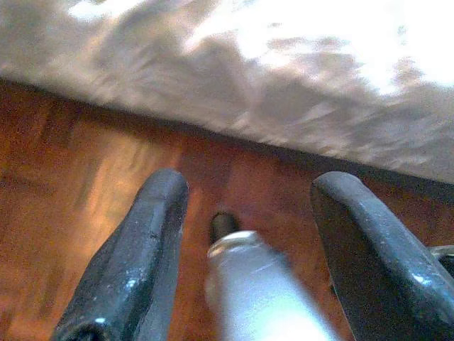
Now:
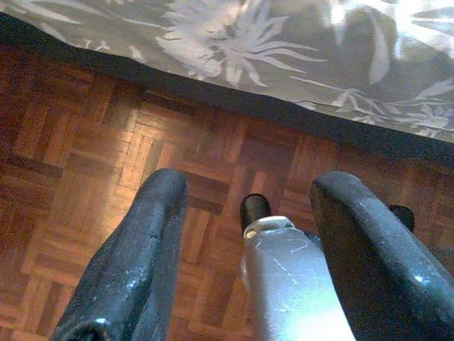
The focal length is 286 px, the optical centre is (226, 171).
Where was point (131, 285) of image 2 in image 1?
on the gripper
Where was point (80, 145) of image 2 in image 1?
[15, 167]
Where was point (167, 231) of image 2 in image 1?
on the gripper
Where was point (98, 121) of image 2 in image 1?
[34, 141]
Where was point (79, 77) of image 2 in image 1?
[12, 95]
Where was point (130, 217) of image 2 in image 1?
on the gripper
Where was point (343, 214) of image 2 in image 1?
on the gripper
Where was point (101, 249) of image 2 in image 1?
on the gripper
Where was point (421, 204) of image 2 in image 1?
hidden
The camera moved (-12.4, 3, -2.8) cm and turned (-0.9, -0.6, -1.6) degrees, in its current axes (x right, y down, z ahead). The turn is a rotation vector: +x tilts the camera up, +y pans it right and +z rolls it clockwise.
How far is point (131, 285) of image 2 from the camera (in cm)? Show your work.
Match in image 1: it moves with the camera, so can't triangulate
Depth by eye ≈ 5.5 cm
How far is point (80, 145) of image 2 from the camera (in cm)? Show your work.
Match in image 1: (15, 167)
Lens distortion: small
Without the rotation = (15, 167) rotated by (0.9, 0.6, 1.6) degrees = (20, 157)
Shift in x = 20 - 80 = -60 px
Pixels from centre = 20 - 226 = -206 px
Depth = (focal length × move right - pixels from centre × move ahead) / shift = (286 × (-12.4) - (-206) × (-2.8)) / (-60) = (-3546.4 - 576.8) / (-60) = -4123.2 / (-60) = 68.7 cm
